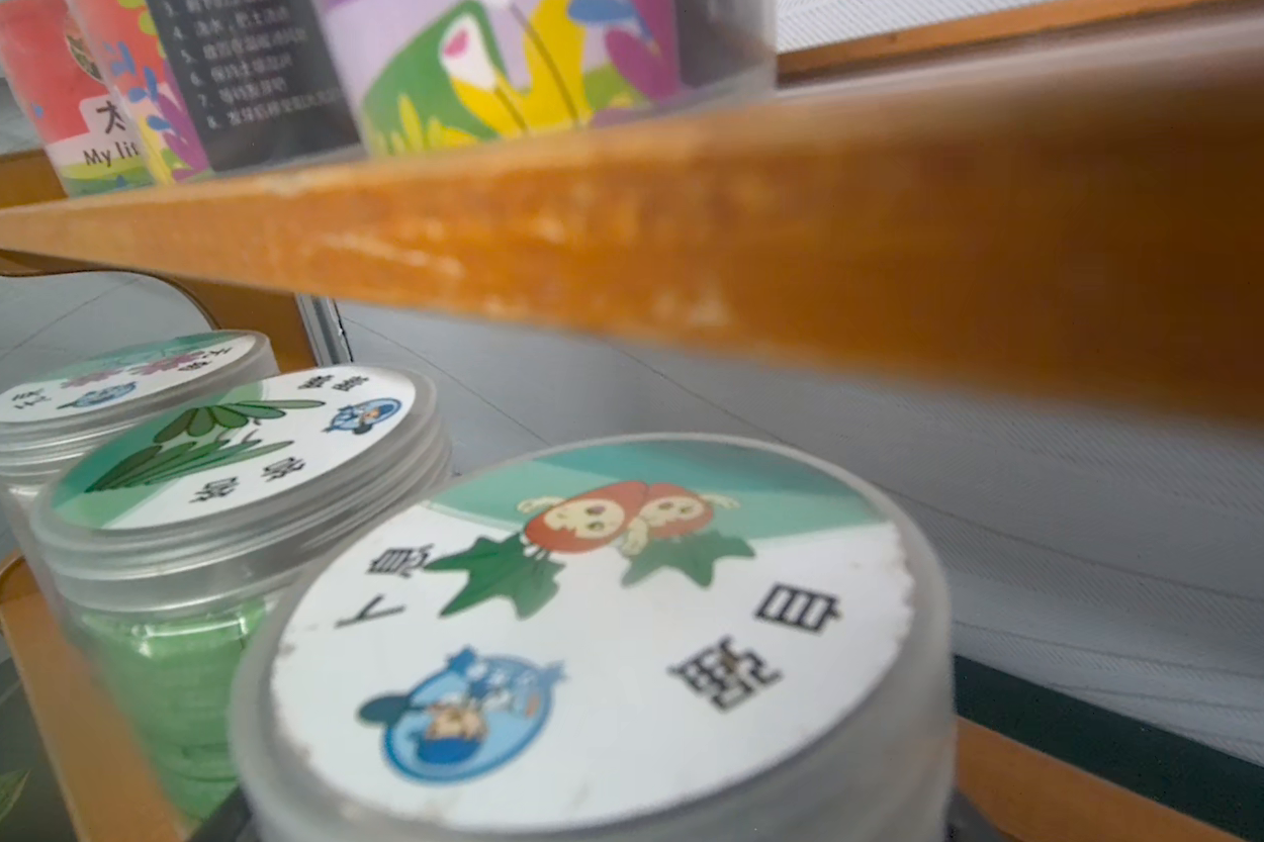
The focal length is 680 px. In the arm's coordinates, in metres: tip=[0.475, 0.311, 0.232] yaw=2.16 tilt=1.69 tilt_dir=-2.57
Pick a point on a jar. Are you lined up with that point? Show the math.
Jar: pixel (592, 711)
Where the gripper would land if lowered straight down: (583, 776)
Error right in the image: about 0.005 m
Error up in the image: about -0.023 m, after correcting for the viewing angle (in raw pixels, the point is above the landing spot)
Image right, in the arm's axes = (cos(yaw), sin(yaw)) = (cos(2.16), sin(2.16)) = (-0.556, 0.831)
Image up, in the arm's axes = (-sin(yaw), cos(yaw)) = (-0.831, -0.556)
Move = error right * image right + error up * image up = 0.005 * (-0.556, 0.831) + (-0.023) * (-0.831, -0.556) = (0.016, 0.017) m
Goal = tip + move = (0.475, 0.311) + (0.016, 0.017) = (0.491, 0.328) m
Length of the move = sqrt(0.016^2 + 0.017^2) = 0.023 m
Lined up (within 0.02 m)? 0.023 >= 0.02, so no
